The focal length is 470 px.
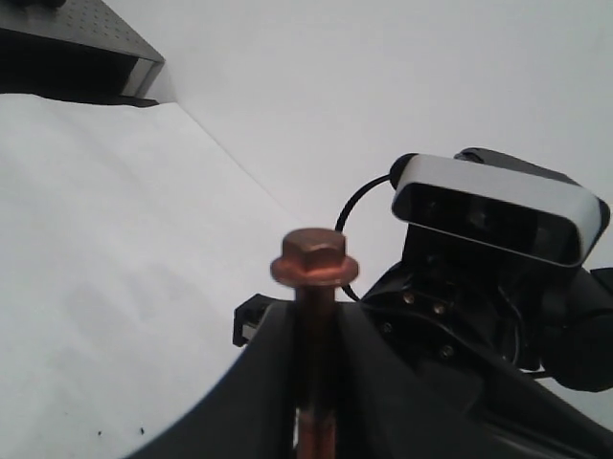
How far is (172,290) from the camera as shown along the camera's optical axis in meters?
0.455

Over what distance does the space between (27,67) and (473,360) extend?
0.624 meters

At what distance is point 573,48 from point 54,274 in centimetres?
64.1

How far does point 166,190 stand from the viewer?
1.926 ft

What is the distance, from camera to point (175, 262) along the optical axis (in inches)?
19.30

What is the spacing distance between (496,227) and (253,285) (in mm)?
411

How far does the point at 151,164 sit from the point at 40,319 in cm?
30.3

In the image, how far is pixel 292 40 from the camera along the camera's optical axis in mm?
723

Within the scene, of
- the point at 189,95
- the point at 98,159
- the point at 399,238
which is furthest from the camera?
the point at 189,95

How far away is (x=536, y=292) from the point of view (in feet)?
0.587

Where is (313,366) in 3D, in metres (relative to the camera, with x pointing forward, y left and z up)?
(0.101, -0.001, -0.033)

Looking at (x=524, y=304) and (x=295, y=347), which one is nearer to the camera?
(x=295, y=347)

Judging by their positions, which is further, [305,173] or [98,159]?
[305,173]

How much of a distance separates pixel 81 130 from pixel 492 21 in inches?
21.24

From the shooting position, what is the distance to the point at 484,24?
2.080 feet

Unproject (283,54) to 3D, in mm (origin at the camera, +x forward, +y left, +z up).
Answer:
(731, 36, 240)

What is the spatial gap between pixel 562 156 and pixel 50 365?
2.061ft

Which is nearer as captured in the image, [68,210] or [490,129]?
[68,210]

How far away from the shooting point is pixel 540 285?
177mm

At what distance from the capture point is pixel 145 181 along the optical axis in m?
0.571

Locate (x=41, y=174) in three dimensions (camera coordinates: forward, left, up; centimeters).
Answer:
(45.9, 25.5, 3.3)

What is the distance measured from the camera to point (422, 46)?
0.663 meters

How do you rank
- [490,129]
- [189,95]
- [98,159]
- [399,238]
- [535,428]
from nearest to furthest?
[535,428]
[98,159]
[490,129]
[399,238]
[189,95]
